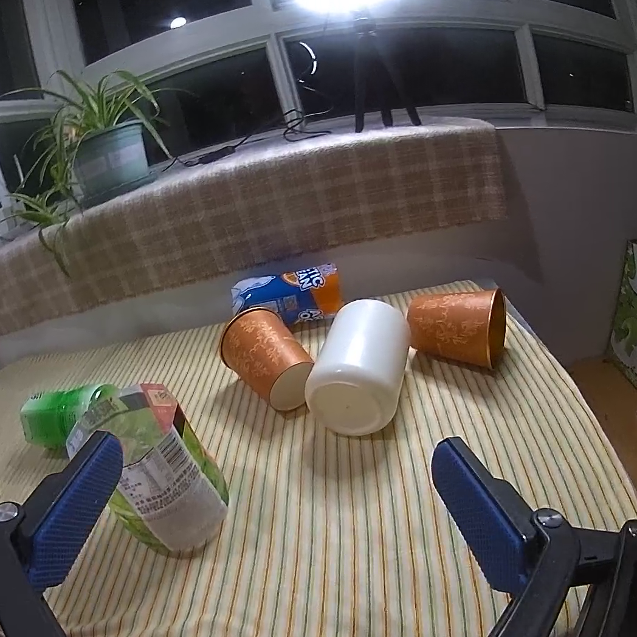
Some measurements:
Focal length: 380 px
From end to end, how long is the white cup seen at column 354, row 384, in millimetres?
114
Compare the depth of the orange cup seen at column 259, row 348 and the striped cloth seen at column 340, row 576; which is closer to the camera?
striped cloth
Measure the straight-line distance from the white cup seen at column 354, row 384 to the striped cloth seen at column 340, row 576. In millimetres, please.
131
